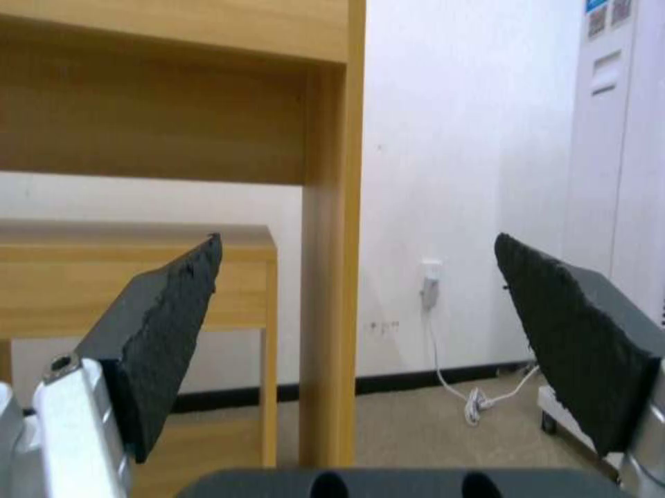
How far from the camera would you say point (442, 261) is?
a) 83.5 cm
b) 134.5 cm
b
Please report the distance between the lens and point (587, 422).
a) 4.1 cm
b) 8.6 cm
b
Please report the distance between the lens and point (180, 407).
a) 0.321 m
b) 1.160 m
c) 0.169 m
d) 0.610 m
b
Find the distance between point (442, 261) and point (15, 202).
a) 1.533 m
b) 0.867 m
a
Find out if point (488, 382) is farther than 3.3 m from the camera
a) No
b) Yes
a
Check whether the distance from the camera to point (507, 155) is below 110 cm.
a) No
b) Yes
a
